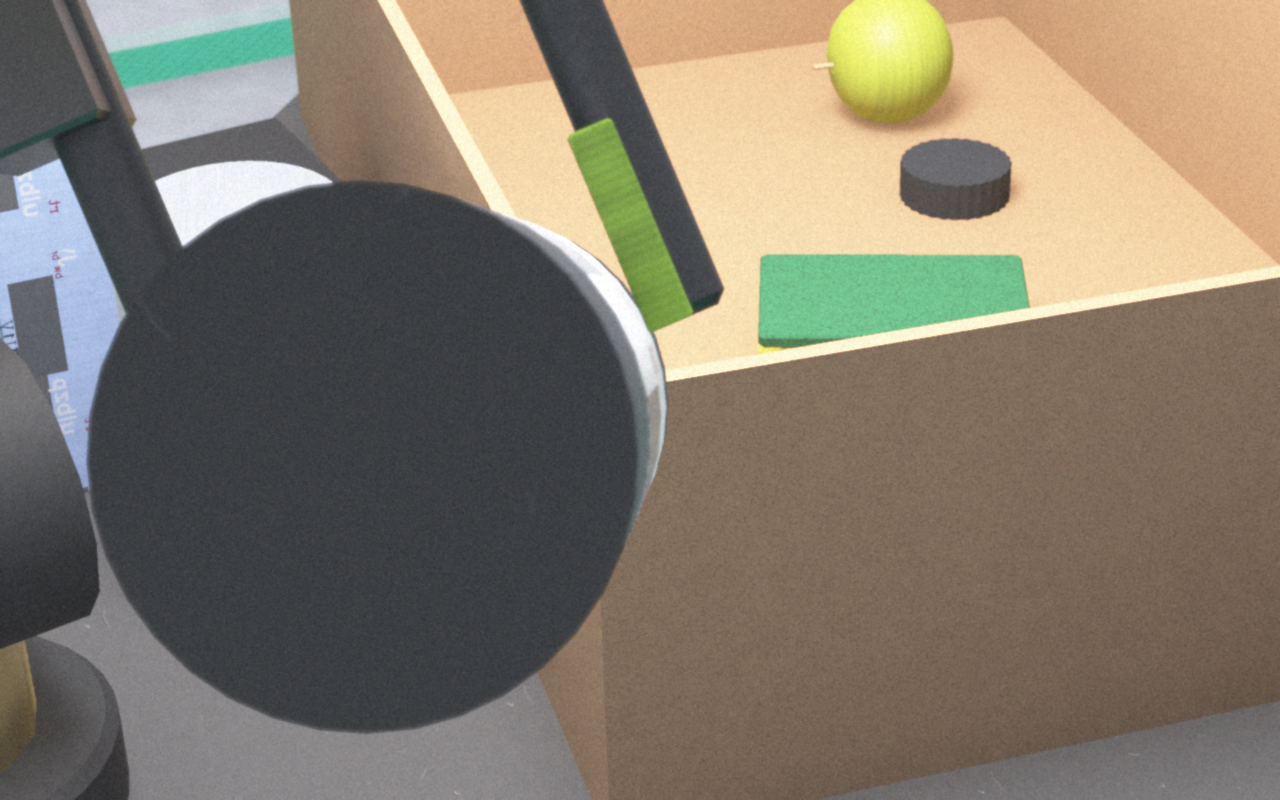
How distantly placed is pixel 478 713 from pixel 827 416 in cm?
19.5

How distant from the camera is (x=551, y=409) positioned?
0.270 metres

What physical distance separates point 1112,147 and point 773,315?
28.6cm

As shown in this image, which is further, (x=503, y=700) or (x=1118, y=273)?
(x=1118, y=273)

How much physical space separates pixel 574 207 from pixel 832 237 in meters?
0.127

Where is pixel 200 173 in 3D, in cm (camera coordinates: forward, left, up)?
(91.6, 16.1, 8.3)

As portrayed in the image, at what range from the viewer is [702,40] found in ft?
4.418

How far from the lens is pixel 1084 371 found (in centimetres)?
77.2

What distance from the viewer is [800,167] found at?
123.4 centimetres

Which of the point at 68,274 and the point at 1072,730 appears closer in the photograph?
the point at 1072,730

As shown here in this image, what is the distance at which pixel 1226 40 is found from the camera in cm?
114.7

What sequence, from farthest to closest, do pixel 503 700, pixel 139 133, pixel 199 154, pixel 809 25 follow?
pixel 139 133, pixel 809 25, pixel 199 154, pixel 503 700

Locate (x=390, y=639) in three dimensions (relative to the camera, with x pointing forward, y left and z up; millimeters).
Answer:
(272, 27, -26)

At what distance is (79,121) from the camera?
1.229 feet

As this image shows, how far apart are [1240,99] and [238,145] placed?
0.453 meters

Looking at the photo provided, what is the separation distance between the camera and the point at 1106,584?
2.685ft

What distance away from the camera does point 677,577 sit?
76.7 centimetres

